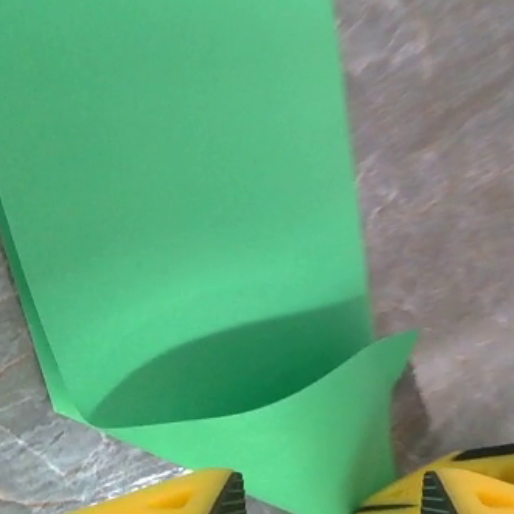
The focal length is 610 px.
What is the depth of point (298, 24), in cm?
17.2
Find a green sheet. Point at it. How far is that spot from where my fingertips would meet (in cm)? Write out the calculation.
Where the fingertips would meet: at (332, 496), depth: about 9.4 cm
Green sheet: at (157, 112), depth: about 15.1 cm
Forward = object depth - fingertip depth = 15.1 - 9.4 = 5.7 cm
Right of the fingertips: about -4.3 cm
Down from the fingertips: about -7.4 cm
Straight-line distance = sqrt(forward^2 + right^2 + down^2) = sqrt(5.7^2 + (-4.3)^2 + (-7.4)^2) = 10.3 cm
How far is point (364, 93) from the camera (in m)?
0.190
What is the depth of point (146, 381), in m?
0.152
